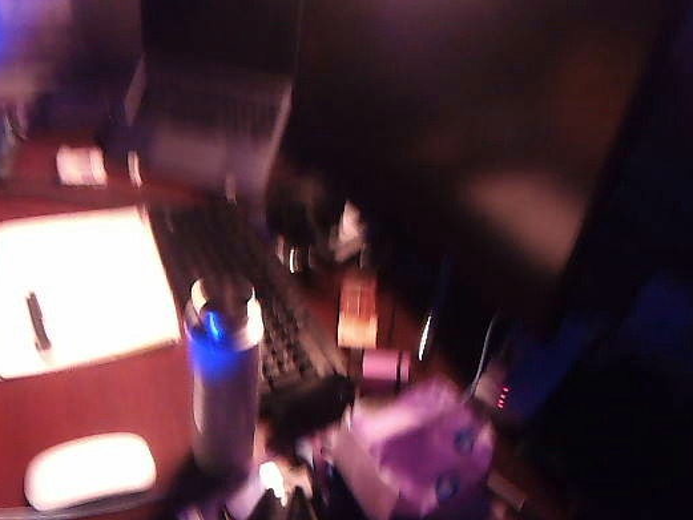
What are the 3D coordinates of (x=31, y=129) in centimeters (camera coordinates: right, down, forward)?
(-61.2, -25.3, 117.6)

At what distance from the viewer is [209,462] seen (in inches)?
23.94

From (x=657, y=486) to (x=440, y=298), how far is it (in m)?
0.338

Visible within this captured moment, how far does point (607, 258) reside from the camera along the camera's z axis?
40.61 inches

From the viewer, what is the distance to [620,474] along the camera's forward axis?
0.660 meters

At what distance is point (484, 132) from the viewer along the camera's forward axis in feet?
2.194

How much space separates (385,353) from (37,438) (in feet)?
1.336

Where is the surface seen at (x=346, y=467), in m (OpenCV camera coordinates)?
(0.000, 0.202, 0.588)

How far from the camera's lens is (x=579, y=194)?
1.844 ft

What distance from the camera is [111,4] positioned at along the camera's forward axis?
1369mm

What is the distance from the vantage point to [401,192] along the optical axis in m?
0.859

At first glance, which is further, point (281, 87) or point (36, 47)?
point (36, 47)

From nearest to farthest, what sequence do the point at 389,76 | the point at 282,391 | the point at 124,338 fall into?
the point at 282,391 < the point at 124,338 < the point at 389,76

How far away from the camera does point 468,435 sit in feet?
1.964

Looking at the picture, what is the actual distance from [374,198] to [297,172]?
239mm

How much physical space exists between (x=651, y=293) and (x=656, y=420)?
9.55 inches

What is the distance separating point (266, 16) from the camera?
3.646 feet

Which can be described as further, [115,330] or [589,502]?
[115,330]

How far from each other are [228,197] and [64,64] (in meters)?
0.681

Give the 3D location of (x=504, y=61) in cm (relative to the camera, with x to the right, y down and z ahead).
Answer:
(16.1, -20.2, 62.1)

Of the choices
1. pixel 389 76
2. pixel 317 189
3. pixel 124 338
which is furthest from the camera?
pixel 317 189

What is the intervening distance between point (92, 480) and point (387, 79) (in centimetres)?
61.2
